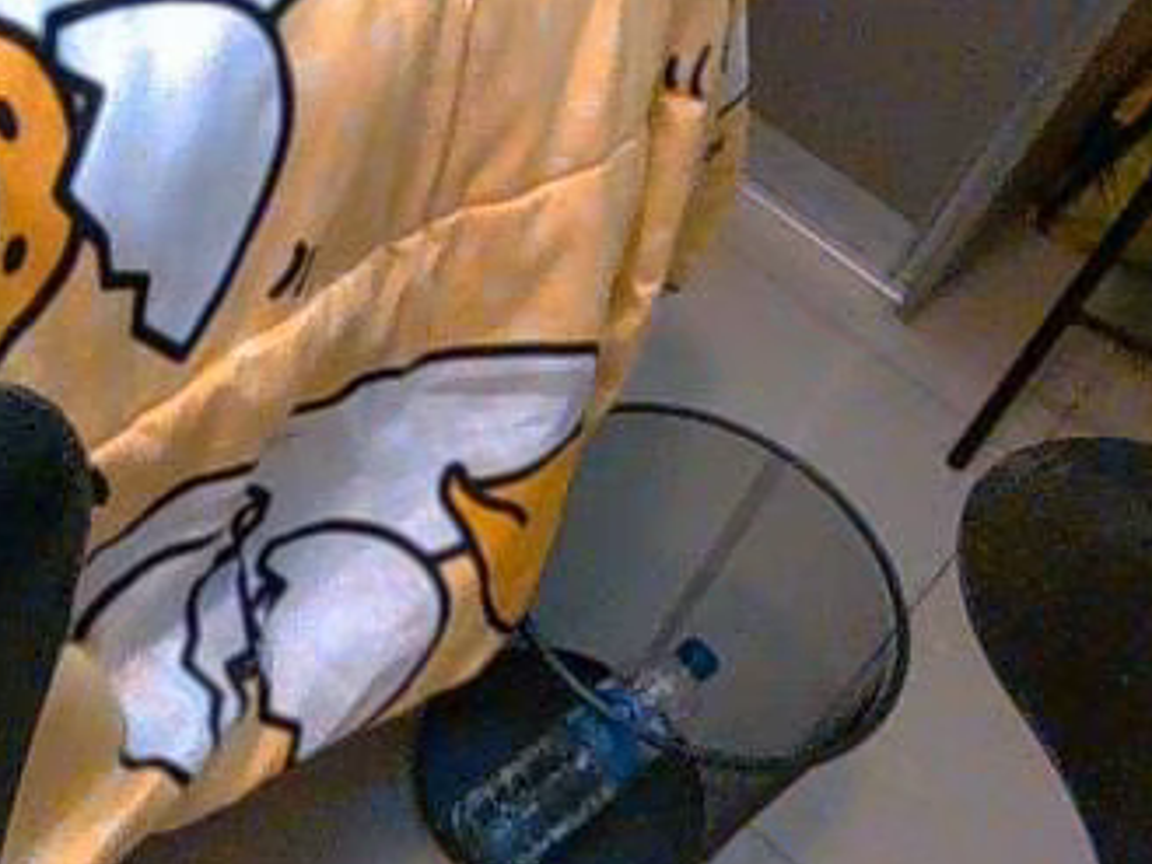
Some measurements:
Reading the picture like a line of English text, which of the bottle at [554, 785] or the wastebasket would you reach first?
The bottle
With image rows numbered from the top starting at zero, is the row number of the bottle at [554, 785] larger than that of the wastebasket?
Yes
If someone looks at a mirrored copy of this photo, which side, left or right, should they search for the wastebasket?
Left
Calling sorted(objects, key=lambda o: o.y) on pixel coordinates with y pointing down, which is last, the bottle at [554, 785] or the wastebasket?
The bottle
